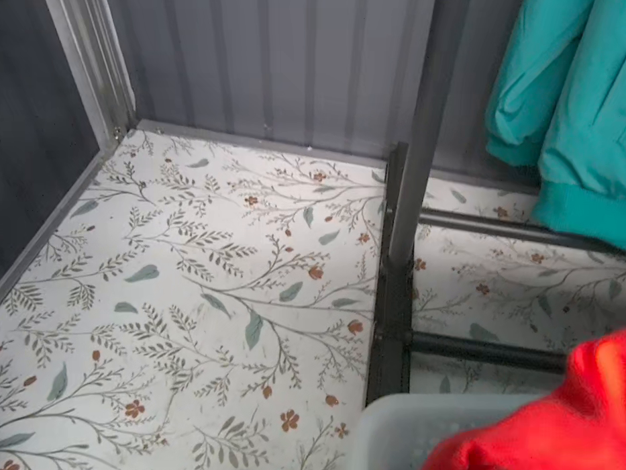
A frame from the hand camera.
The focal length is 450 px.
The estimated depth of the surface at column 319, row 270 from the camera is 19.2 inches.
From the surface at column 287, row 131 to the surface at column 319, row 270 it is 9.4 inches.
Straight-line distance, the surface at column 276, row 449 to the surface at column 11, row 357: 9.6 inches.
